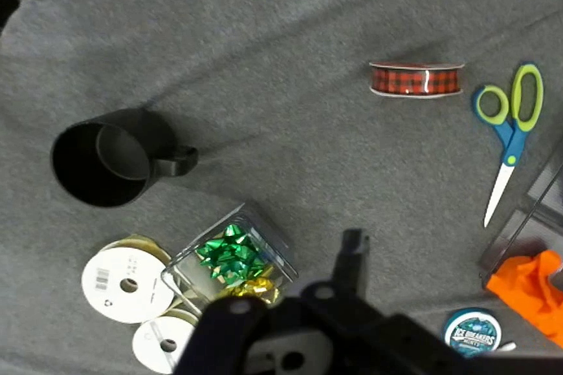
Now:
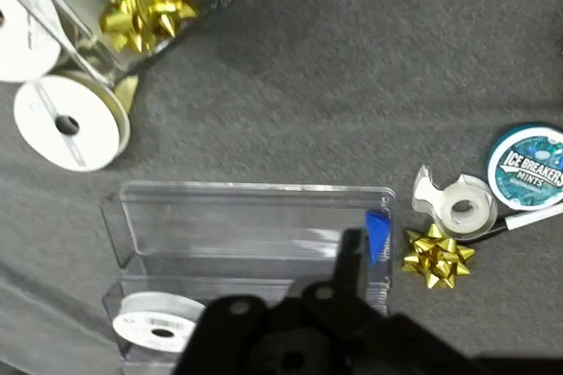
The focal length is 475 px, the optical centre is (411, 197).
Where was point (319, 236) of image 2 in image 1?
out of view
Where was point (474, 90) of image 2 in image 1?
[431, 292]
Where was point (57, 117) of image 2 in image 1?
[162, 341]
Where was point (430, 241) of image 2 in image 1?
out of view
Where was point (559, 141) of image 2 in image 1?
[486, 319]
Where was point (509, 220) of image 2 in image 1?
hidden
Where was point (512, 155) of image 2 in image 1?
[458, 330]
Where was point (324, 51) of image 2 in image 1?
hidden
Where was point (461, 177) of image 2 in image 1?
hidden
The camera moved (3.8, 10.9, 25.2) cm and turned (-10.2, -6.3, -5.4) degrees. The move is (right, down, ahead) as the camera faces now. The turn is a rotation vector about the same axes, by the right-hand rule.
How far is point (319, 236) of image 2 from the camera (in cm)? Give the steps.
In image 1: out of view, so can't triangulate
Depth ≈ 46.4 cm
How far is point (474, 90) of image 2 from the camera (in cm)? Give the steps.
In image 1: (431, 292)
Lens distortion: small
Corrected for the turn = (431, 292) rotated by (10.2, 6.3, 5.4) degrees = (478, 211)
Shift in y = 211 − 90 = 121 px
Pixels from centre = 211 − 197 = 14 px
Depth = (focal length × move down − pixels from centre × move ahead) / shift = (475 × 10.9 − 14 × 25.2) / 121 = (5177.5 − 352.8) / 121 = 4824.7 / 121 = 39.9 cm
